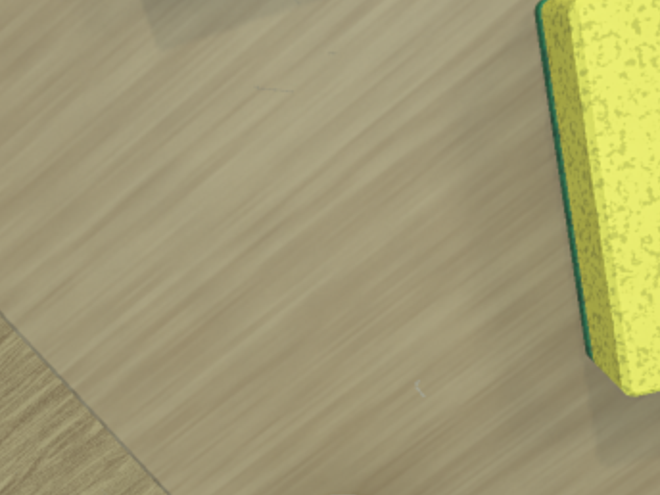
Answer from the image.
**Question:** Looking at this photo, what's the depth of point x=256, y=457 in centimeters? Roughly is fine.
**Answer:** 32 cm

**Question:** Okay, point x=566, y=432 versus point x=0, y=415: which one's closer to the camera?
**Answer:** point x=566, y=432

**Question:** How far away from the viewer does point x=568, y=102 sit in centimeters? Roughly is fine.
**Answer:** 29 cm

**Question:** how far away is point x=213, y=269 from the camera in this shot
Give it in centimeters. Roughly is fine.
**Answer:** 31 cm

**Question:** Identify whichever of point x=185, y=300 and point x=41, y=396 lies farther from the camera.
**Answer:** point x=41, y=396

**Question:** Please estimate how far point x=568, y=102 lies from point x=213, y=269. Give it in centimeters. Roughly is fine.
**Answer:** 11 cm

**Question:** Estimate how far point x=566, y=432 lies from point x=41, y=396 in the physical scene. Give it in centimeters. Roughly is fine.
**Answer:** 98 cm

